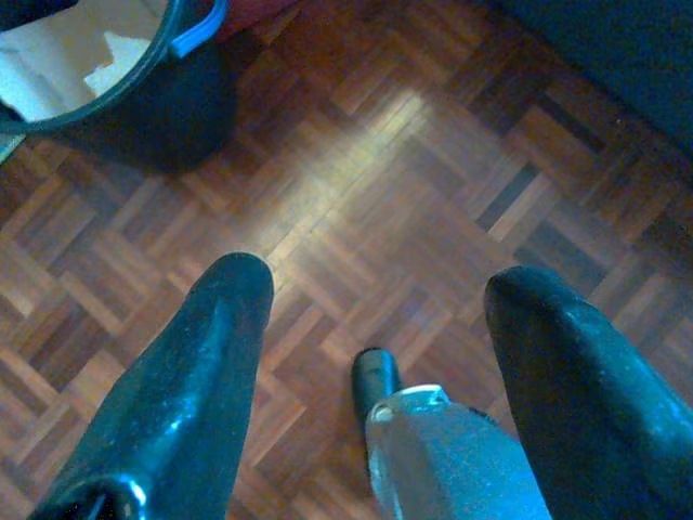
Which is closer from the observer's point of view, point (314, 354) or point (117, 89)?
point (117, 89)

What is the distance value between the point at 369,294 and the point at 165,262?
0.32m

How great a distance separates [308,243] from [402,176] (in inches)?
6.85

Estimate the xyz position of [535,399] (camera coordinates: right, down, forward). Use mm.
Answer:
(35, 25, 80)

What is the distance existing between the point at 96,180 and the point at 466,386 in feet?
2.11

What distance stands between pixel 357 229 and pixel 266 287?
56.7cm

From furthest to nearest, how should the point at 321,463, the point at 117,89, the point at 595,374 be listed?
1. the point at 321,463
2. the point at 117,89
3. the point at 595,374

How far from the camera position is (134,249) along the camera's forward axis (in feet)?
2.21

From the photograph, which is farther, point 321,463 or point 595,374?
point 321,463

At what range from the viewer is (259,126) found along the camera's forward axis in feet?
2.22

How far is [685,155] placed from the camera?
0.63m

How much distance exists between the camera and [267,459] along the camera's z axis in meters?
0.64

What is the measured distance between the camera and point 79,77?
0.55 meters

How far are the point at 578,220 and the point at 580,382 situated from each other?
661mm

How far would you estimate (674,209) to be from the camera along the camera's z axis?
63.2cm

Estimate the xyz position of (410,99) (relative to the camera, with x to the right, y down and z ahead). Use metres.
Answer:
(0.099, -0.249, 0.666)

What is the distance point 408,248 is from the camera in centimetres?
65.3

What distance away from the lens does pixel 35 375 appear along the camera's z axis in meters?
0.68

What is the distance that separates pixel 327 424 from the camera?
63.8 centimetres

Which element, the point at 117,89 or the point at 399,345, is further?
the point at 399,345

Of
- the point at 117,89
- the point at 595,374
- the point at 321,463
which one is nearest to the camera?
the point at 595,374

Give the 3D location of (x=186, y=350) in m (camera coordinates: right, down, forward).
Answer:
(-0.023, 0.012, 0.062)

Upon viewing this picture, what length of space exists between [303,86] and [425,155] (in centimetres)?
21.5
